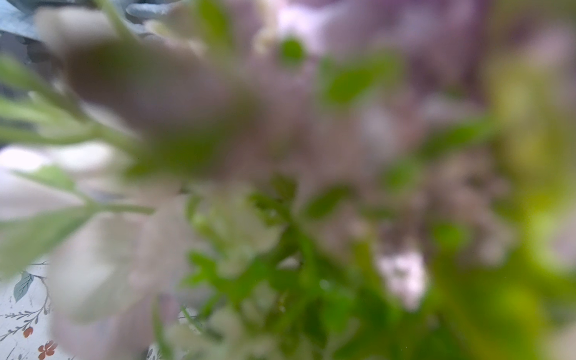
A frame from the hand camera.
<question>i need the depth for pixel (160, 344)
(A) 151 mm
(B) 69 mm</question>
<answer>B</answer>
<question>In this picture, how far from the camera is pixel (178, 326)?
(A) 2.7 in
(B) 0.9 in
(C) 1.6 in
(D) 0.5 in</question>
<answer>A</answer>
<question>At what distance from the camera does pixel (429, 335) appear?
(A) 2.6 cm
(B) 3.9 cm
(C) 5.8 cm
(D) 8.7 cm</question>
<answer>C</answer>
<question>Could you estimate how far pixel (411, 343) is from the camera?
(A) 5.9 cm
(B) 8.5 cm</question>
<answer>A</answer>
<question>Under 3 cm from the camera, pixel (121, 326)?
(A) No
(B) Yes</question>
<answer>A</answer>
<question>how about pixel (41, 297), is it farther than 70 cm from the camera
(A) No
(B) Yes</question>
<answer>A</answer>
